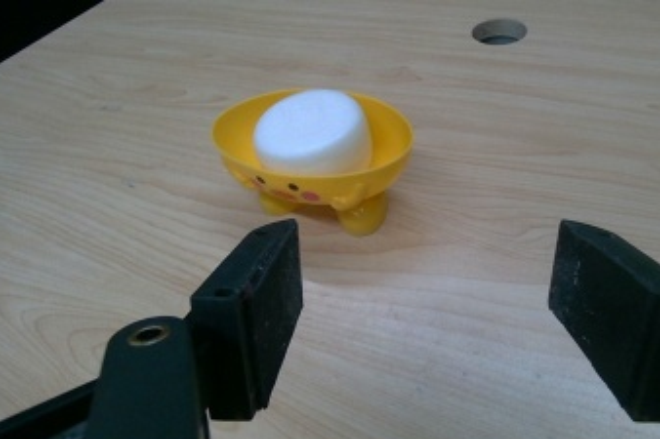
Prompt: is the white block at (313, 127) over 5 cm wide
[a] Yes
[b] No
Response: a

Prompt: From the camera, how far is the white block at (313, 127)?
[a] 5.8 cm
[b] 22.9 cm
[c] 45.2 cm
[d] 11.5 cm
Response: b

